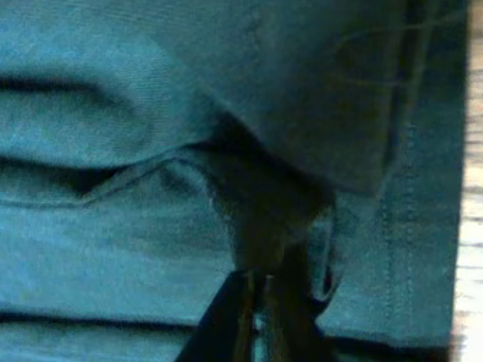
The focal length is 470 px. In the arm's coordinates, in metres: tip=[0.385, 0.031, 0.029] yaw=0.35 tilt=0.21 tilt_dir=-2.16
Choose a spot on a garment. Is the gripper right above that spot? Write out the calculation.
Garment: pixel (153, 107)
Spot straight below the gripper: (279, 189)
Error right in the image ≈ -0.029 m
Error up in the image ≈ 0.026 m
Image right, in the arm's axes = (cos(yaw), sin(yaw)) = (cos(0.35), sin(0.35)) = (0.939, 0.343)
Image up, in the arm's axes = (-sin(yaw), cos(yaw)) = (-0.343, 0.939)
Move = error right · image right + error up · image up = -0.029 · (0.939, 0.343) + 0.026 · (-0.343, 0.939) = (-0.036, 0.014) m
Goal = tip + move = (0.385, 0.031) + (-0.036, 0.014) = (0.349, 0.045) m
Distance to move = √((-0.036)² + 0.014²) = 0.039 m
Lined up (within 0.02 m)? 0.039 ≥ 0.02, so no
